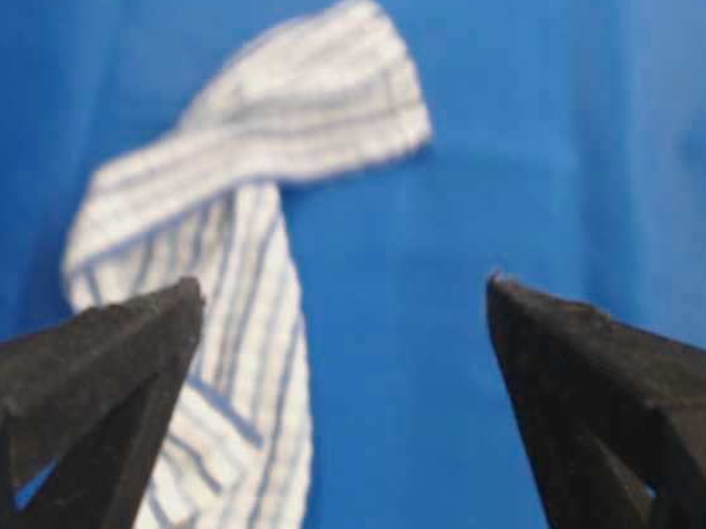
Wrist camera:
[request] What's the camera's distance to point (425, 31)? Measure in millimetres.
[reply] about 506 mm
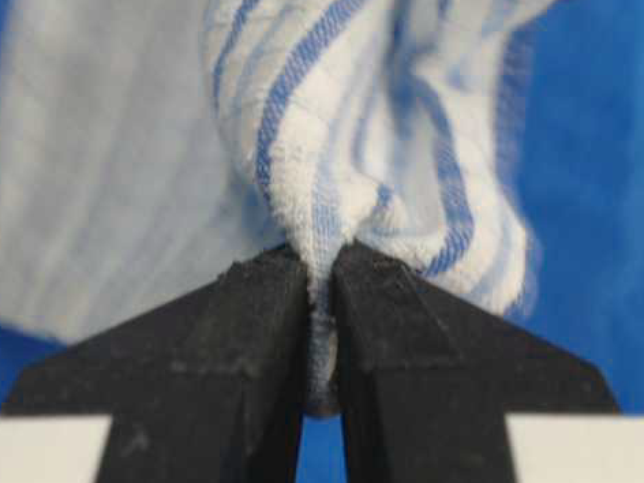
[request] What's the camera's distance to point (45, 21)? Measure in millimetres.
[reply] about 287 mm
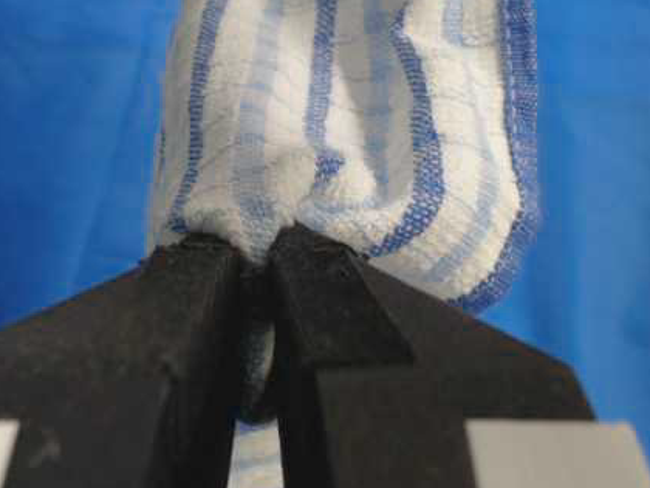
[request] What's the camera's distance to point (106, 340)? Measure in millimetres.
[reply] about 99 mm
